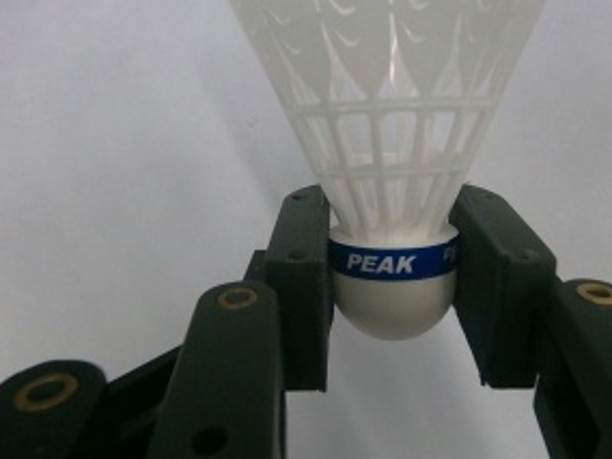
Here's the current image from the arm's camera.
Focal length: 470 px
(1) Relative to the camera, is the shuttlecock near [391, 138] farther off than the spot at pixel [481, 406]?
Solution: No.
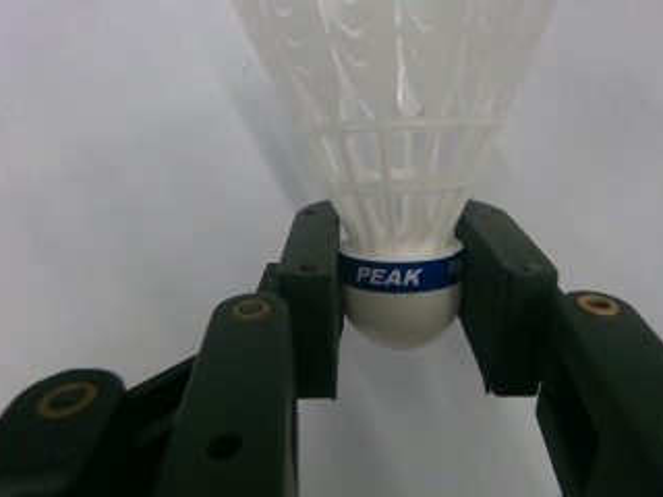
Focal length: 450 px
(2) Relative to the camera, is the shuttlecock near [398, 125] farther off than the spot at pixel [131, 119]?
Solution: No.
